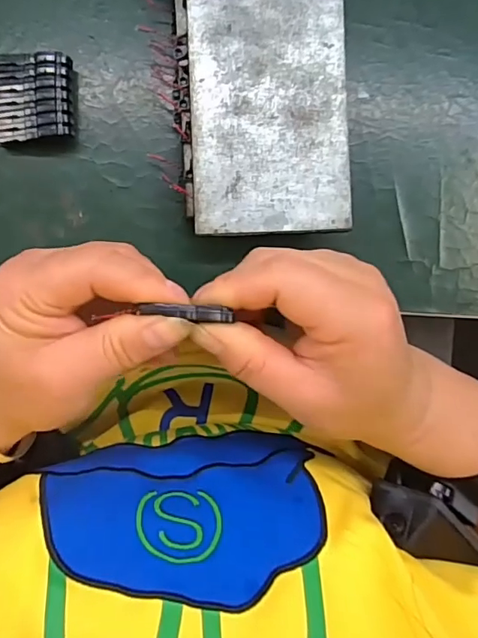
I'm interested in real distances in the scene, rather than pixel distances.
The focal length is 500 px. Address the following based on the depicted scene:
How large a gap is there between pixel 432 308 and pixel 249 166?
13.5 centimetres

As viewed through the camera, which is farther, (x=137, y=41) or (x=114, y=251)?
(x=137, y=41)

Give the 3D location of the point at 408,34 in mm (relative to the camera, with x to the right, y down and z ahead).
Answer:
(95, -162, 275)

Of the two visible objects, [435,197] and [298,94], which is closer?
[298,94]

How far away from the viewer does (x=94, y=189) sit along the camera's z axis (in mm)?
262

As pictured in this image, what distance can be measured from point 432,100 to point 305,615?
261 millimetres

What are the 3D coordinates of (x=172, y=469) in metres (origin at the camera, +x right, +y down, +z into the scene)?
(-0.034, 0.071, 0.253)

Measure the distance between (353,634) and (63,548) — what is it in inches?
4.55

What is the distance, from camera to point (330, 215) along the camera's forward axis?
0.254 m

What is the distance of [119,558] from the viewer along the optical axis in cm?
21.6

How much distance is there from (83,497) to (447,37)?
305 millimetres

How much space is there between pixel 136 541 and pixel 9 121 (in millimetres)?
211

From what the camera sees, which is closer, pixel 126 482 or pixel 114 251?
pixel 114 251

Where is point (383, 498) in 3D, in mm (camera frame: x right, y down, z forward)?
(69, 85, 267)

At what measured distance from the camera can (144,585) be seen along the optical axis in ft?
0.696

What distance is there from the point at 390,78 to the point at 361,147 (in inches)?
1.66

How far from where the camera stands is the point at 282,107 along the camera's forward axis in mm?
245

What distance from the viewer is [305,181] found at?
25.1 cm

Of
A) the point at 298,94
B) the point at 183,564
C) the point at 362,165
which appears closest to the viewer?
the point at 183,564

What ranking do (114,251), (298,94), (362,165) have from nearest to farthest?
(114,251) < (298,94) < (362,165)

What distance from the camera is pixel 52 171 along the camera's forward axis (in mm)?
258

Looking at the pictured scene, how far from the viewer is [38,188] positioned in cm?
25.8

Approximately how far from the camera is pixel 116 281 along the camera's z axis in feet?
0.623
